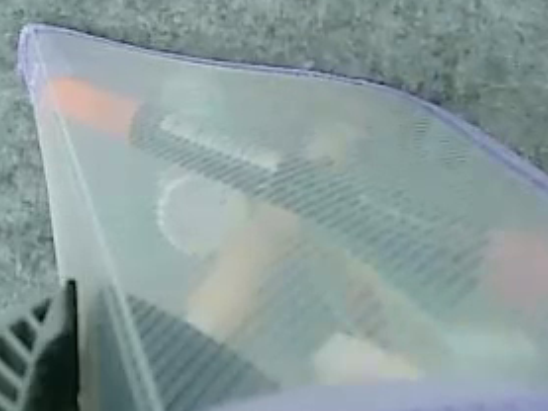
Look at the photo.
(1) Tell me the distance between the orange-tipped pen at x=117, y=113 and the spot at pixel x=90, y=89. I need it in cm.
Solution: 1.2 cm
(2) Measure how far the spot at pixel x=167, y=119 and the spot at pixel x=14, y=74 are from each other.
A: 2.8 cm
B: 5.9 cm
Solution: B
(3) Tell me if the orange-tipped pen at x=117, y=113 is beyond 39 cm from the camera.
A: Yes
B: No
Solution: B
(4) Estimate the true distance between the spot at pixel x=355, y=16 and the spot at pixel x=452, y=228.
A: 8.5 cm
B: 30.6 cm
C: 4.5 cm
D: 16.2 cm
Solution: A
